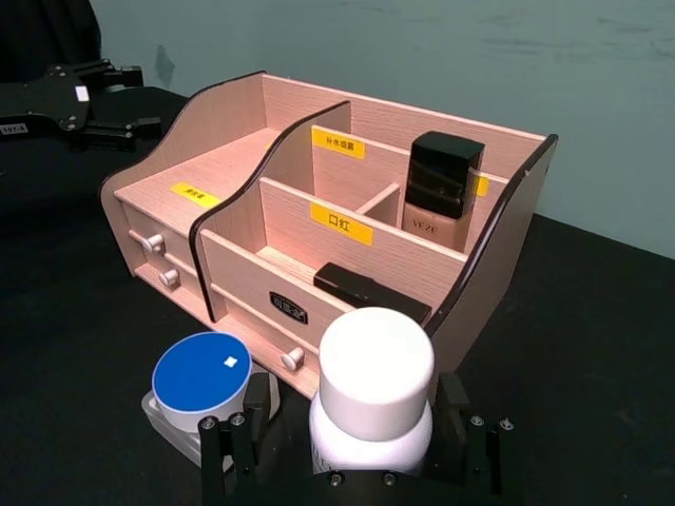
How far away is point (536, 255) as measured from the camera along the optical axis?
15.38 inches

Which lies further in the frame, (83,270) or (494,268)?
(83,270)

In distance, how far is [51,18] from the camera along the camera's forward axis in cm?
82.5

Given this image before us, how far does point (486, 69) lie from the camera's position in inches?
16.72

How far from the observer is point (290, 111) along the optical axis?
0.401 m

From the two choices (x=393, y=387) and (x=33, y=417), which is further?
(x=33, y=417)

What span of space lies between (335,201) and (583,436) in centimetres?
23.6

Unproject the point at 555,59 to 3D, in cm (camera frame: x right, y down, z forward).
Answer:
(20.5, -18.0, 38.2)

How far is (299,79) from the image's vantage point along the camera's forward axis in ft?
1.955

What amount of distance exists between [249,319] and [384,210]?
0.125 meters

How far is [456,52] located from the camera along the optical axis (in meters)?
0.436

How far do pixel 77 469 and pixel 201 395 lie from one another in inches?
3.91

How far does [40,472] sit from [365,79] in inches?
19.51

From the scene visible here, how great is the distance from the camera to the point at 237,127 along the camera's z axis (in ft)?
1.323

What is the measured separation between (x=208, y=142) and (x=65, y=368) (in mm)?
218

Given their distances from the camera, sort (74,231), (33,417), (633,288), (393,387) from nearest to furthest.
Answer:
(393,387)
(33,417)
(633,288)
(74,231)

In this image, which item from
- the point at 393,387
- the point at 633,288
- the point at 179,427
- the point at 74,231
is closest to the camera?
the point at 393,387

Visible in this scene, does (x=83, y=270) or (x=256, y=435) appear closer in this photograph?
(x=256, y=435)

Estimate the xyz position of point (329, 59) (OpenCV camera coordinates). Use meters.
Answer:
(-0.007, -0.255, 0.544)

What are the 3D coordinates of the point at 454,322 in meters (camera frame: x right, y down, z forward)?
(0.063, 0.037, 0.220)

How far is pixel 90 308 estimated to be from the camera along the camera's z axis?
342 mm

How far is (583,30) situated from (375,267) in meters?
0.294

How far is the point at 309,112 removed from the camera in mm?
386
